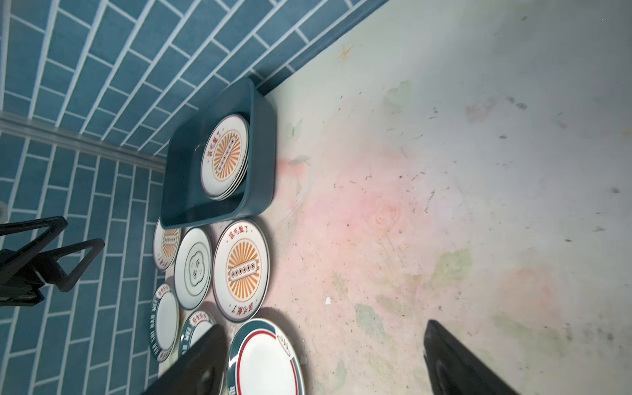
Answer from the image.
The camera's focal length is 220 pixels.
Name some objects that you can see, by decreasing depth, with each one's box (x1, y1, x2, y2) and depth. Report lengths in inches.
white plate: [153, 219, 182, 271]; 25.8 in
white plate: [149, 284, 179, 362]; 23.6 in
blue plastic bin: [161, 78, 276, 229]; 22.5 in
white plate: [174, 228, 213, 310]; 22.0 in
white plate: [179, 310, 216, 356]; 19.5 in
white plate: [200, 114, 248, 197]; 19.4 in
white plate: [212, 220, 270, 323]; 17.7 in
white plate: [227, 318, 305, 395]; 15.0 in

